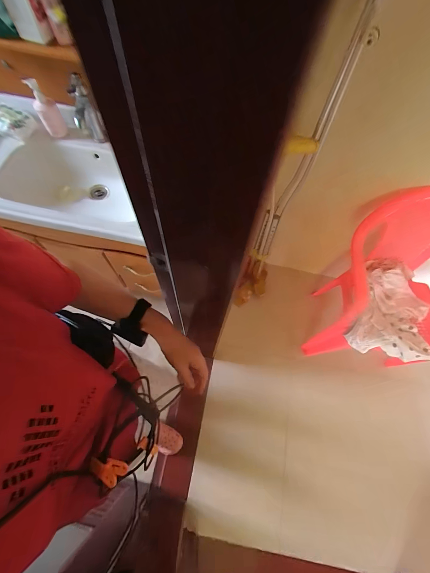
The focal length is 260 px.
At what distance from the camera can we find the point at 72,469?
1.096 ft

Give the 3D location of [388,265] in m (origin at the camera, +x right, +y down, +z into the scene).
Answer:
(0.767, -0.094, 1.141)

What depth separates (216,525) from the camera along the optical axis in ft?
3.713

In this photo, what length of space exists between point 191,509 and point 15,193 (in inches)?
59.45

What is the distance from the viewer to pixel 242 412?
51.23 inches

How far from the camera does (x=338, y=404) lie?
1.375 m

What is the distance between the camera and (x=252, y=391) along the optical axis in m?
1.326

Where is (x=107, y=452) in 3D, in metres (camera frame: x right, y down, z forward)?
(-0.164, 0.253, 0.391)

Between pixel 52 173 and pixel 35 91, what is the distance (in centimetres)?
25.2

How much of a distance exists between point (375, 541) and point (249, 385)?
33.34 inches

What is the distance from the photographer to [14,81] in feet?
2.853

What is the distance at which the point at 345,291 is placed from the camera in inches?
48.95

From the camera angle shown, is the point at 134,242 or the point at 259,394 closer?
the point at 134,242

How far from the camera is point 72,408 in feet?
1.002

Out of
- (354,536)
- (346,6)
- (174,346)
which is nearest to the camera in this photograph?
(174,346)

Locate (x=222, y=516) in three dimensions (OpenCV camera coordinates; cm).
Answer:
(3.5, 102.6, 115.0)

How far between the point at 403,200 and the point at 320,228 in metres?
0.595

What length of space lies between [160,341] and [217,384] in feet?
3.083

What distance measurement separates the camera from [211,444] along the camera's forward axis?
1.256 meters

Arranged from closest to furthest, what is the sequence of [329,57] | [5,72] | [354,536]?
[329,57] → [5,72] → [354,536]

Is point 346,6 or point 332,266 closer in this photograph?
point 346,6

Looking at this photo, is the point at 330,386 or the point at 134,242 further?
the point at 330,386

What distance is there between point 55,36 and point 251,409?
1.532 meters
